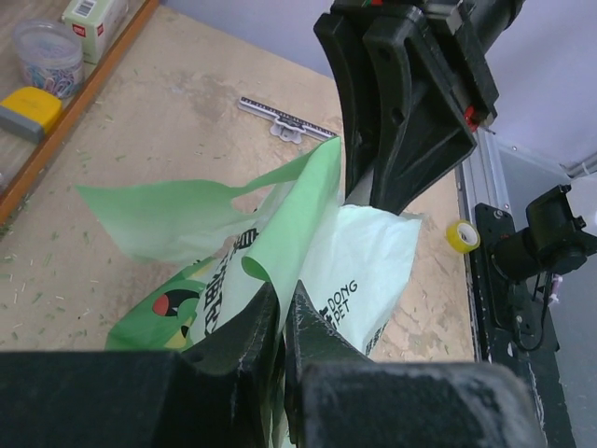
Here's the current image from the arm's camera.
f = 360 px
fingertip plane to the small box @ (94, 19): 364 mm.
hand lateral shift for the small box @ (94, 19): Left by 224 mm.
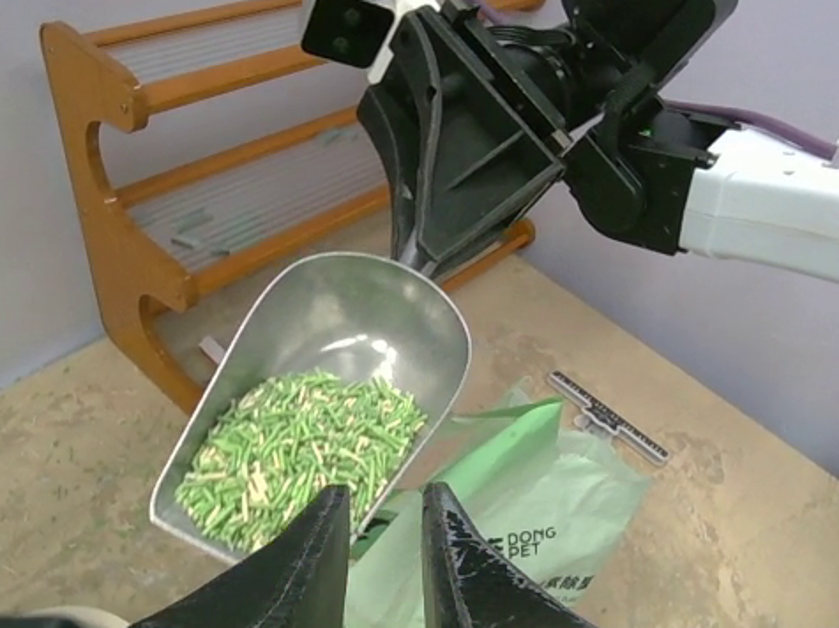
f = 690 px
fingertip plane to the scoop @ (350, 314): 125 mm.
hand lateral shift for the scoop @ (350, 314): Left by 21 mm.
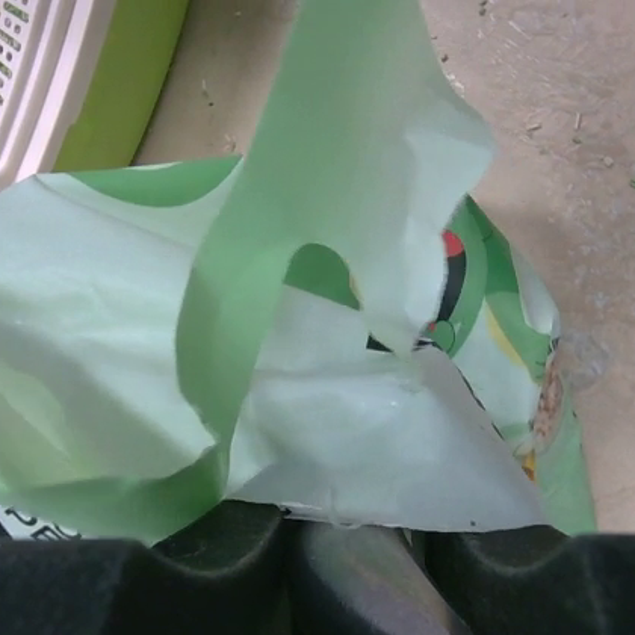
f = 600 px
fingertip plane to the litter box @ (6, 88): 198 mm.
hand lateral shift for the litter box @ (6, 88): Left by 174 mm.
